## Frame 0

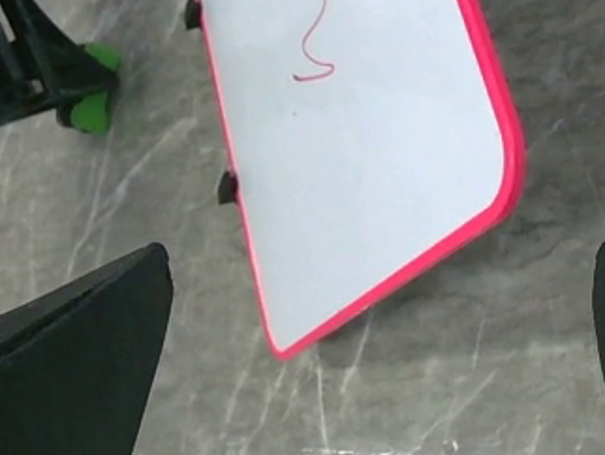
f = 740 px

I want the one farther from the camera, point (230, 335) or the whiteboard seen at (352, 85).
Point (230, 335).
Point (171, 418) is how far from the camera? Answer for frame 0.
Roughly 57.1 cm.
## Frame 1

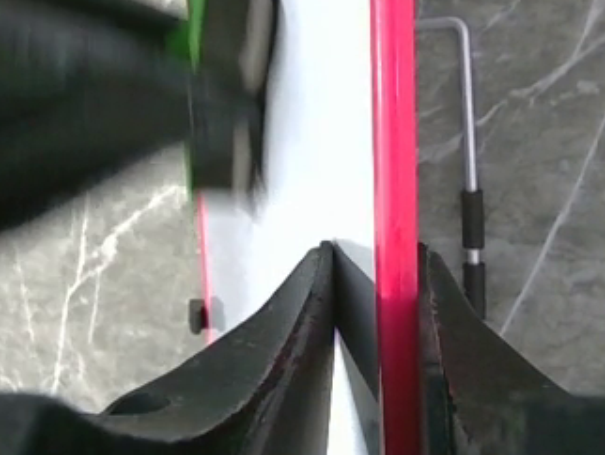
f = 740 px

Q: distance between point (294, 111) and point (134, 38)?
Roughly 4.6 cm.
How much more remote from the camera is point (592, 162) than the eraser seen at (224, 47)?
Roughly 10.1 cm.
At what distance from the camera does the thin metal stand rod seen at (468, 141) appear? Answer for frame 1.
Roughly 32.3 cm.
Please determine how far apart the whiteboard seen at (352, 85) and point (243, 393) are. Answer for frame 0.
Roughly 27.5 cm.
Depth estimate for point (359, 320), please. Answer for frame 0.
Roughly 49.0 cm.
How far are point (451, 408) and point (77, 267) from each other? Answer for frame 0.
Roughly 35.0 cm.
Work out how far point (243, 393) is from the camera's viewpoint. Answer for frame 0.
Roughly 53.7 cm.
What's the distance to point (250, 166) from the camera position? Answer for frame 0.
Roughly 49.2 cm.
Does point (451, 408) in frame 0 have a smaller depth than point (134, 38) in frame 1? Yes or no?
No.
